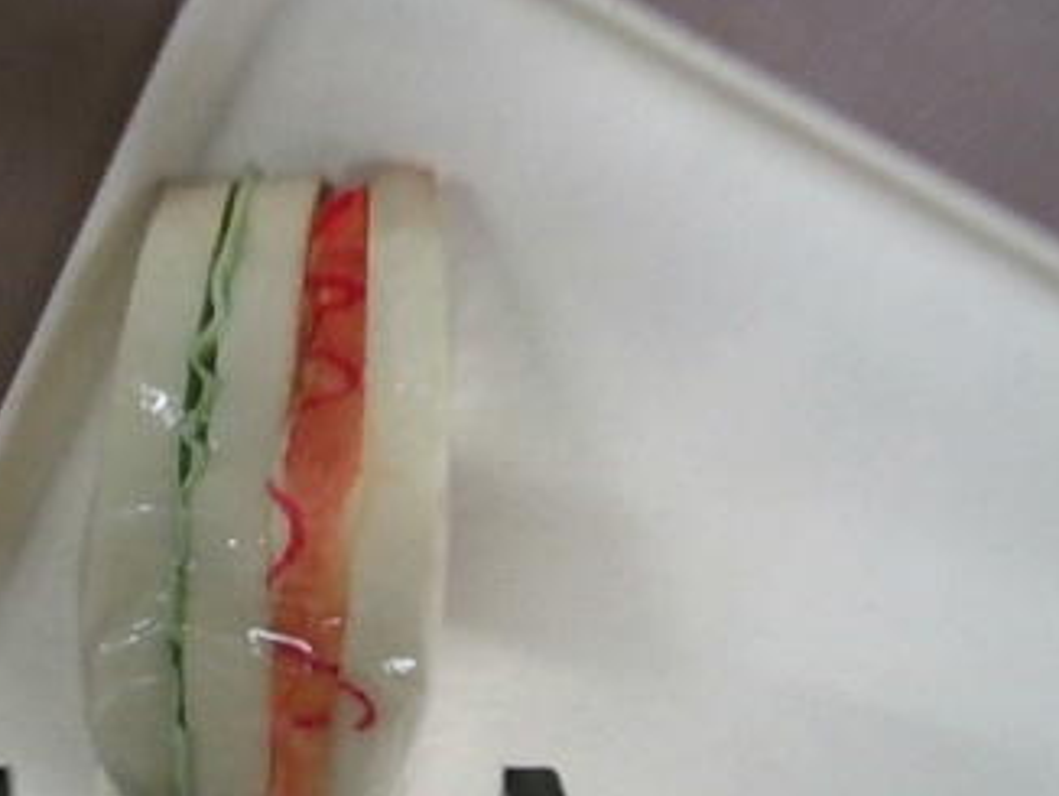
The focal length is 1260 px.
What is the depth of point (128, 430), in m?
0.175
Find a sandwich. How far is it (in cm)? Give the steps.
Location: (271, 602)
Endpoints: (83, 617), (434, 637)
Span in the image = √((434 - 83)² + (637 - 617)²) = 352 px
True span ≈ 4.7 cm
Distance = focal length × true span / span in the image = 1260 × 4.7 / 352 = 16.8 cm
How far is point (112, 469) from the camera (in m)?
0.174
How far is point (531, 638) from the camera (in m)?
0.235
